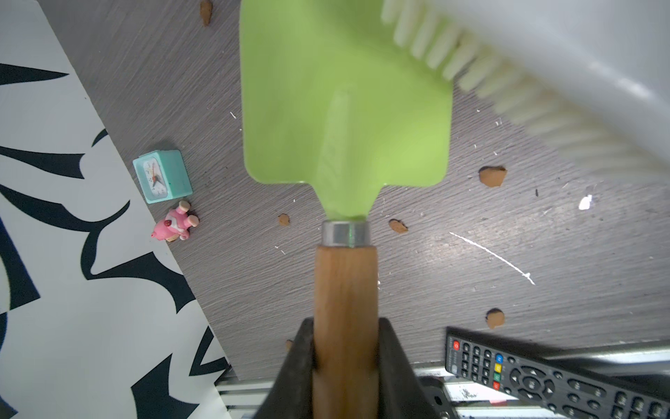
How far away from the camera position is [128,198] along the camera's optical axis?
402 millimetres

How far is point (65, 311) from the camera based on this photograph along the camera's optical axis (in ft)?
1.03

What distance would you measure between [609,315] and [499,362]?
9.0 centimetres

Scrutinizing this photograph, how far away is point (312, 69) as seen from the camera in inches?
2.77

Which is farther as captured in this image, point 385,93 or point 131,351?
point 131,351

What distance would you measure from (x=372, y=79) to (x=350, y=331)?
0.229ft

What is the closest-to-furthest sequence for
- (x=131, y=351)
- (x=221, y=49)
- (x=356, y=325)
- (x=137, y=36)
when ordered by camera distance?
1. (x=356, y=325)
2. (x=221, y=49)
3. (x=137, y=36)
4. (x=131, y=351)

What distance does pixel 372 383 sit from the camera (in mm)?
68

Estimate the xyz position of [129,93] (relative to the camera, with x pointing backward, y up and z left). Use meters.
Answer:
(-0.329, 0.143, 0.300)

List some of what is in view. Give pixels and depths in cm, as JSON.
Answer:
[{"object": "hand trowel", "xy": [344, 108], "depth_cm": 7.1}, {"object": "soil", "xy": [491, 177], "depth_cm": 19.1}]

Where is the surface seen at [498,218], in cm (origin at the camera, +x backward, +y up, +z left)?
(-19.7, -1.3, -13.2)

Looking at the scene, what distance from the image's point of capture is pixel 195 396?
397 millimetres

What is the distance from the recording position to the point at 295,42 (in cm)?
6.9

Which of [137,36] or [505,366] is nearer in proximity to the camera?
[505,366]

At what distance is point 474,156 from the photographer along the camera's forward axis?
0.19 m

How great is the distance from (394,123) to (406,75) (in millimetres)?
14

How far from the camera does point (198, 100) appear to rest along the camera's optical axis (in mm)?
284

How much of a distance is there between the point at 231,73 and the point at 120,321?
38.0 centimetres
